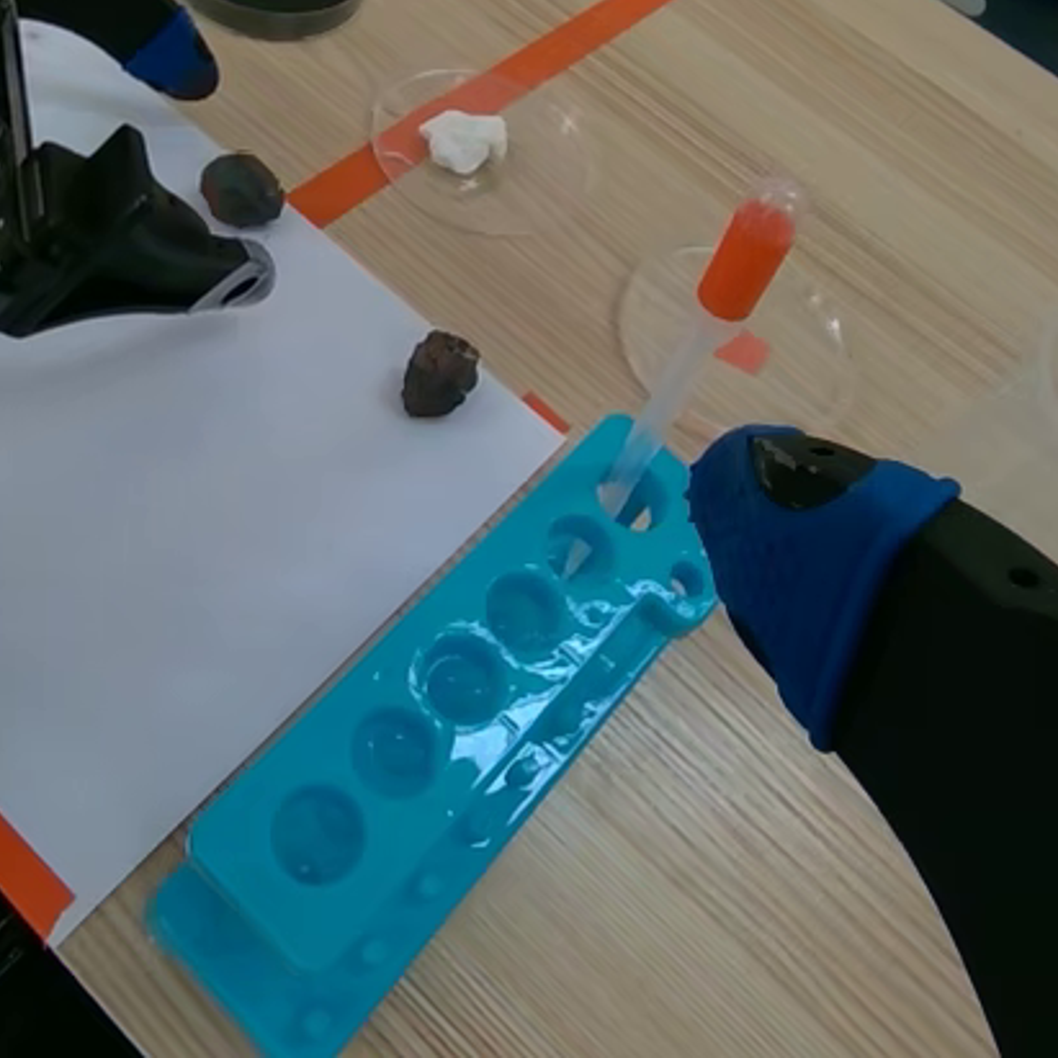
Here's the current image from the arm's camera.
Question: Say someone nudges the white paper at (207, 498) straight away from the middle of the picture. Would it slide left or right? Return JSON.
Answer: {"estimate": "left"}

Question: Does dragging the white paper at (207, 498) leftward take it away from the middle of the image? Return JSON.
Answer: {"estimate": "yes"}

